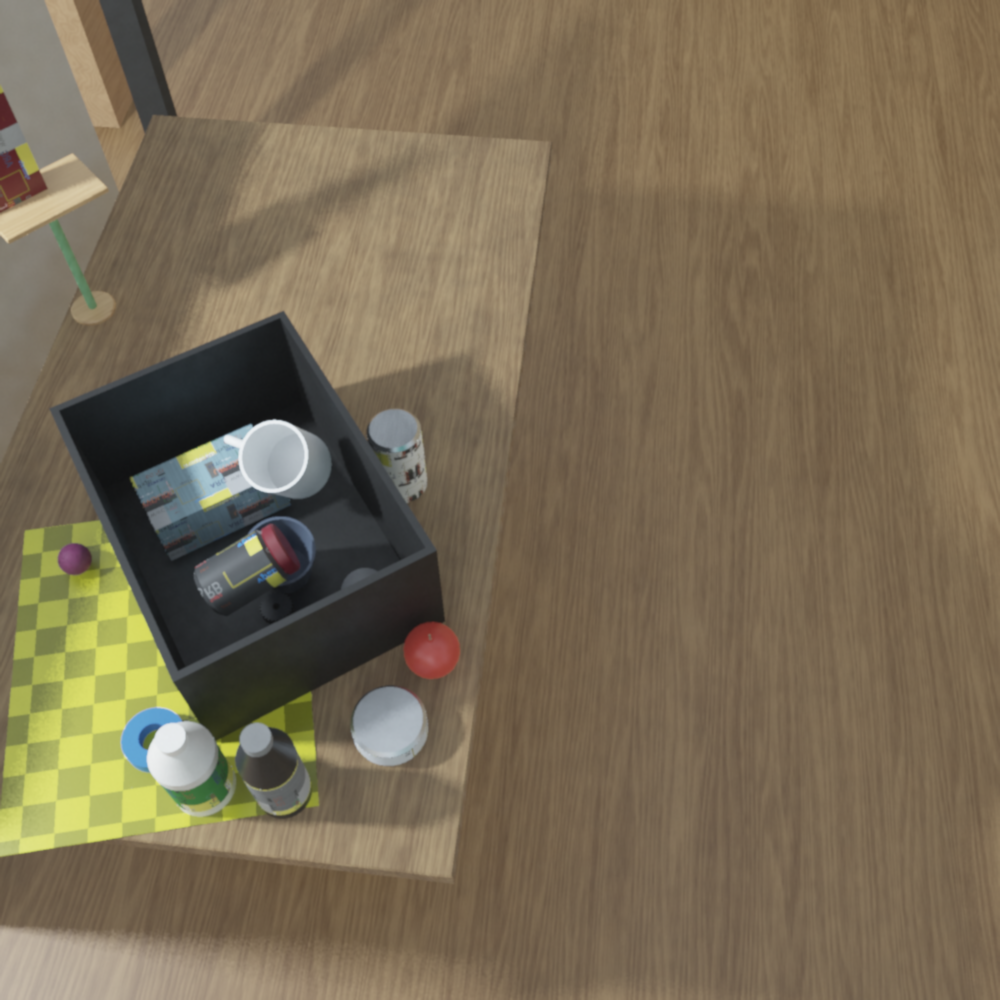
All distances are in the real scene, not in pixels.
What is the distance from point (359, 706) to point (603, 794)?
0.719 meters

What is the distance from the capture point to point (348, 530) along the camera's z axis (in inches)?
54.82

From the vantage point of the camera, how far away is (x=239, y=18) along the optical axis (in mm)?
2984

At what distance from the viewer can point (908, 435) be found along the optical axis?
2207mm

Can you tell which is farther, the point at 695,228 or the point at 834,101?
the point at 834,101

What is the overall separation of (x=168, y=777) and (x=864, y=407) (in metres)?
1.631

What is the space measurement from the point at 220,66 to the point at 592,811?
7.030 ft

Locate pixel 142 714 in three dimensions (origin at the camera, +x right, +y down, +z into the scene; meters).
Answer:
(-0.403, 0.242, 1.245)

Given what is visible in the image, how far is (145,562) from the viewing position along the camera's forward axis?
1371mm

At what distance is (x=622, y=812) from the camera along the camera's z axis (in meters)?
1.804

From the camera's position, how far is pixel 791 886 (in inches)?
68.39

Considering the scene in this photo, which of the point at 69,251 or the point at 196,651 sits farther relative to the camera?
the point at 69,251

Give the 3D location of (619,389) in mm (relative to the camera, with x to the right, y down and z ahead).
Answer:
(247, -228, 2279)

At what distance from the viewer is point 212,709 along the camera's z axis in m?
1.188

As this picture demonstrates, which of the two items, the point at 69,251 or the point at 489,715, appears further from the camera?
the point at 489,715

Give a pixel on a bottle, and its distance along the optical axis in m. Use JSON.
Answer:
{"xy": [191, 768], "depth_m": 1.114}

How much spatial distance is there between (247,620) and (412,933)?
670 mm

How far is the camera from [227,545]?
1.383 metres
